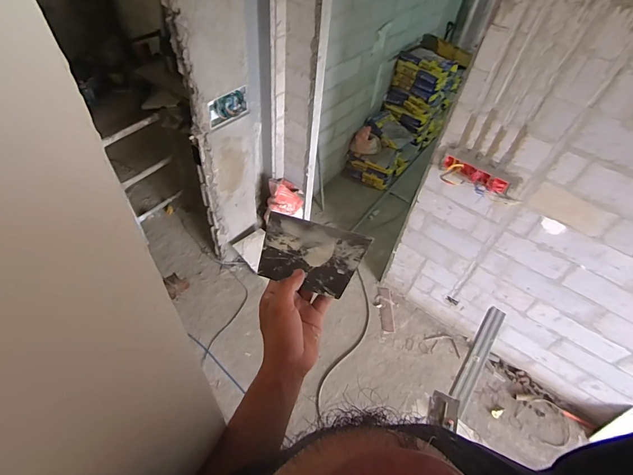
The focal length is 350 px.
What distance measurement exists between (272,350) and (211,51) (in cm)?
214.7

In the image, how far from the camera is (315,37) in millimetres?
2399

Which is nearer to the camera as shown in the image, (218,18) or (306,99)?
(218,18)

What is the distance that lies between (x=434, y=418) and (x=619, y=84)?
172.1 centimetres

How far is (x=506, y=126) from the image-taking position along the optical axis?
1986 mm

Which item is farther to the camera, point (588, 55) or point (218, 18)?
point (218, 18)

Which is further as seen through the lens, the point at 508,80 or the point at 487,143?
the point at 487,143

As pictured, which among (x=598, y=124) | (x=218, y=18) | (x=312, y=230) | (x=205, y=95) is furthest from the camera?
(x=205, y=95)

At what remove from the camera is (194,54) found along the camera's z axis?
199.7cm

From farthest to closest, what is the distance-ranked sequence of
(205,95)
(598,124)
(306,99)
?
1. (306,99)
2. (205,95)
3. (598,124)

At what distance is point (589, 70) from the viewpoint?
1612 millimetres

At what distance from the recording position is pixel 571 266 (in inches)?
89.23

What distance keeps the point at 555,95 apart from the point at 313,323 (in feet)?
6.360

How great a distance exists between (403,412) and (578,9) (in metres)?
1.898

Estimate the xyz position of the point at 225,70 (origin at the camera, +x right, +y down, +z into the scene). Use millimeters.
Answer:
(-587, -1074, 2267)

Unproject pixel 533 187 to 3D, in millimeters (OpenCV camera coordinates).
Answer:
(1302, -297, 2118)

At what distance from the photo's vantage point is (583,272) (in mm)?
2239

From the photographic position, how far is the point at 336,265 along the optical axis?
1.550 feet

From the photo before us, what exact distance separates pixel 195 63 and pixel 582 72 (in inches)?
78.06

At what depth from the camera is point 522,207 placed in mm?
2220

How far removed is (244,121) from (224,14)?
2.480 ft

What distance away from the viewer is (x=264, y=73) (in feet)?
8.845

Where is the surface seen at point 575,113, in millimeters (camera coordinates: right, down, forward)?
(1289, -615, 1756)
